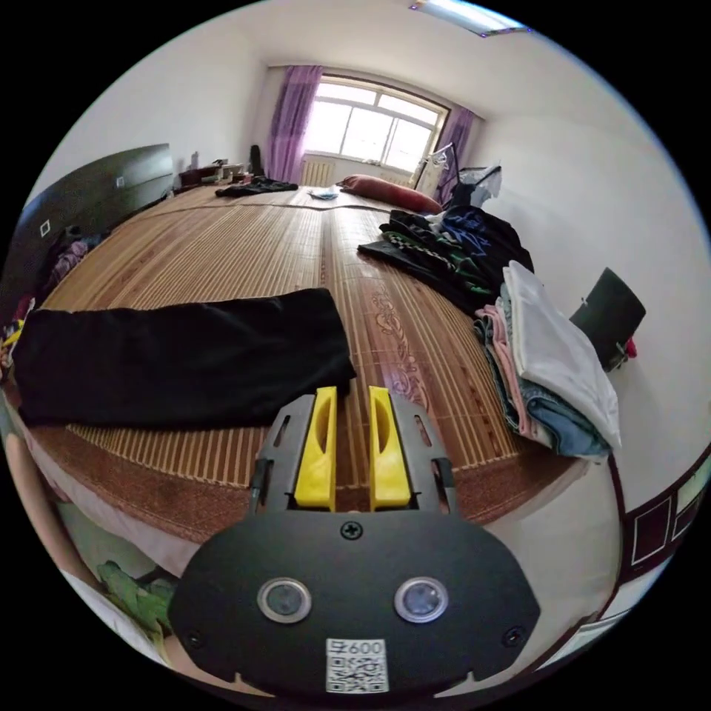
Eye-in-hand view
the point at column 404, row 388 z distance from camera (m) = 0.34
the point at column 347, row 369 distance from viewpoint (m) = 0.34
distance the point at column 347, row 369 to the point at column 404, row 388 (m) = 0.10
